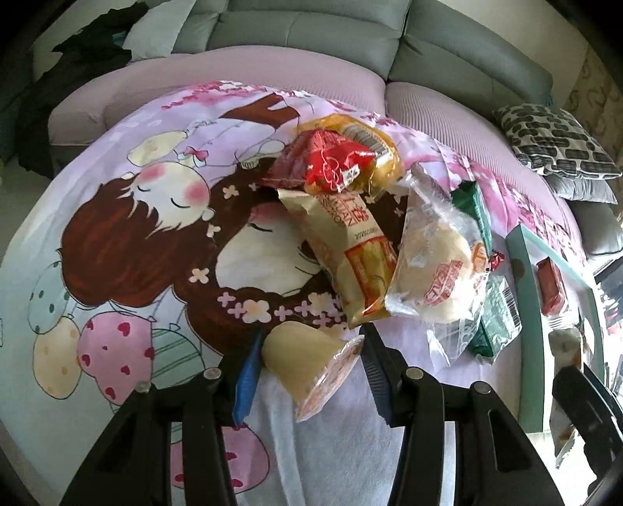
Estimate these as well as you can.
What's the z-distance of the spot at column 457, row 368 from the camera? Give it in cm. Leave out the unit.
13.6
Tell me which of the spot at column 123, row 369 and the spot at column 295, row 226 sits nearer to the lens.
spot at column 123, row 369
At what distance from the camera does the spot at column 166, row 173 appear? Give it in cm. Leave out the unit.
17.3
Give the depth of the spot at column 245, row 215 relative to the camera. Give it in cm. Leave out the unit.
17.1
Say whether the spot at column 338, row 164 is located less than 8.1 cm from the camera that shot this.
no
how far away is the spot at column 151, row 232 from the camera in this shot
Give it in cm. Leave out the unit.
14.6
